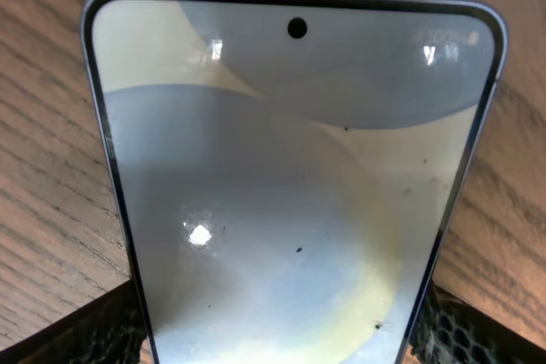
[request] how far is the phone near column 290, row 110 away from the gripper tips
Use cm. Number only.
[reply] 5.6
